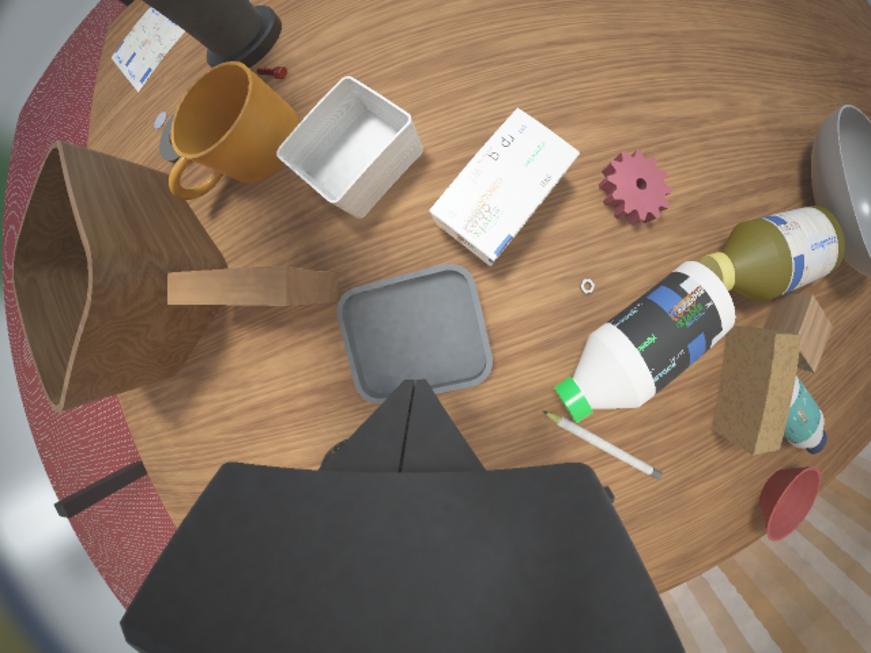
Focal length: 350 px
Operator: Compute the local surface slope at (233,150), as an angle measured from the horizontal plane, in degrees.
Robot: 90
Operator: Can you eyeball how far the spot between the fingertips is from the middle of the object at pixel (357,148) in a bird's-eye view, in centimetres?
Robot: 16.3
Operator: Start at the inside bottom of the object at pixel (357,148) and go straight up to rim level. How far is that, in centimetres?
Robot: 5.1
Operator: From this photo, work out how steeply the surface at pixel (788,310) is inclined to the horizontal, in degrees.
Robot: 90
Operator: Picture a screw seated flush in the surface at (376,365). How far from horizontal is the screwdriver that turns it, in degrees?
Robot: 90
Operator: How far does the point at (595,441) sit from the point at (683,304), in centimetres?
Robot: 12.5
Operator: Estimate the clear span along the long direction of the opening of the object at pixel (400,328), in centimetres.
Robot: 9.4
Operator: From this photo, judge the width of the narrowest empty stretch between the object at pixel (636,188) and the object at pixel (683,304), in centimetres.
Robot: 3.7
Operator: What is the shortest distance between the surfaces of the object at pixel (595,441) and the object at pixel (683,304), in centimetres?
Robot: 1.6
